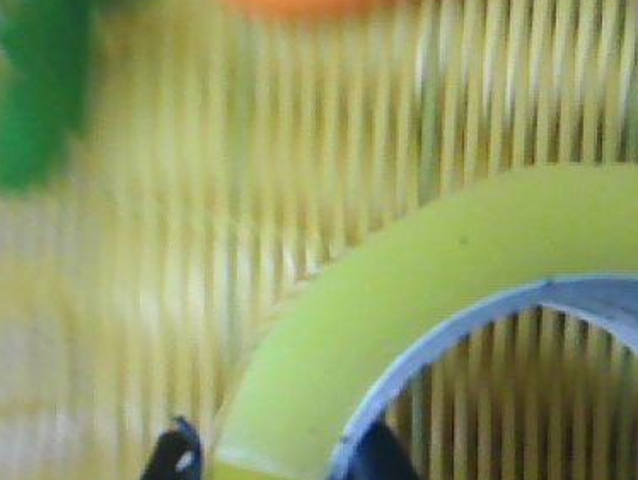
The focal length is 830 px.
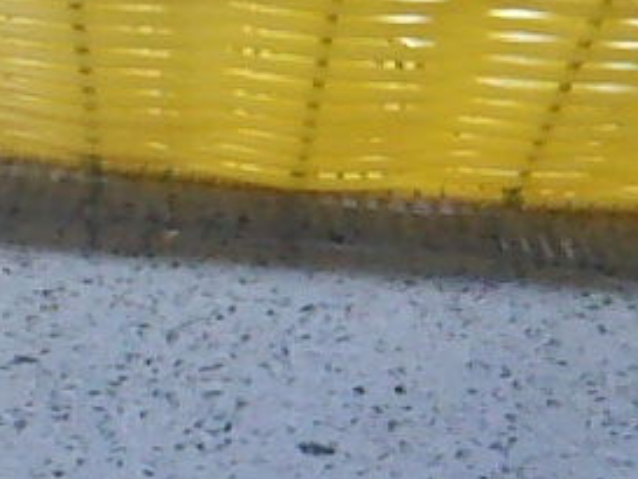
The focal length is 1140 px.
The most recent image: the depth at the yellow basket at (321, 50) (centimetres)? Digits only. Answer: 20.5
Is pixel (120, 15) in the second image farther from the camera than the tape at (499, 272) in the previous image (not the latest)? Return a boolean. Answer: True
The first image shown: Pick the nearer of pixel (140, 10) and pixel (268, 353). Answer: pixel (268, 353)
